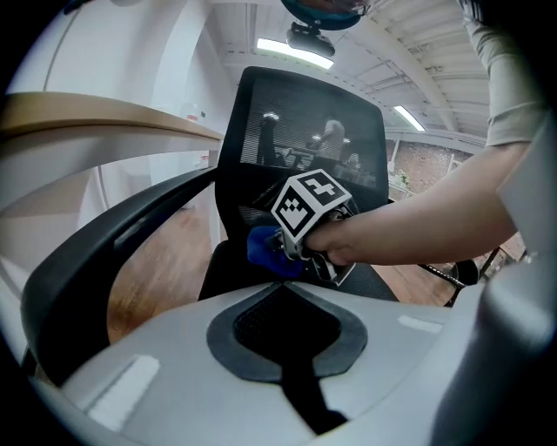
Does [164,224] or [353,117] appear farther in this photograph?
[164,224]

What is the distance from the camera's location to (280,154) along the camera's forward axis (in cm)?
29.7

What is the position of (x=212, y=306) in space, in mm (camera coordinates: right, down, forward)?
(-41, 53, 68)

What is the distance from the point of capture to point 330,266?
0.616 feet

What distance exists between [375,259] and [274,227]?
219 millimetres

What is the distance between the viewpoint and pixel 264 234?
11.92 inches

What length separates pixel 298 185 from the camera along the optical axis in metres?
0.156

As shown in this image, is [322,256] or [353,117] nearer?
[322,256]

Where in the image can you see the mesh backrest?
[304,122]

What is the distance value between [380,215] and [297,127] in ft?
0.976

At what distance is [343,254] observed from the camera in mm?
158

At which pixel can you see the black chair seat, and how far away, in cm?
(218,269), 28.4 cm

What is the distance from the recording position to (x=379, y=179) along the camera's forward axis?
0.341 m

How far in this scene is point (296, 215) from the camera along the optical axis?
16.7 cm

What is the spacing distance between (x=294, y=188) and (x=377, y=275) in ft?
1.314

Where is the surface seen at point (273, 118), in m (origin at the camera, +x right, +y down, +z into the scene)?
(-0.014, -0.253, 0.281)

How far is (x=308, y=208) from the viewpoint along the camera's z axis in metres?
0.151

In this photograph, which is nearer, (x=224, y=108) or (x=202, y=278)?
(x=202, y=278)

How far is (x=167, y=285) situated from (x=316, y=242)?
2.925 feet
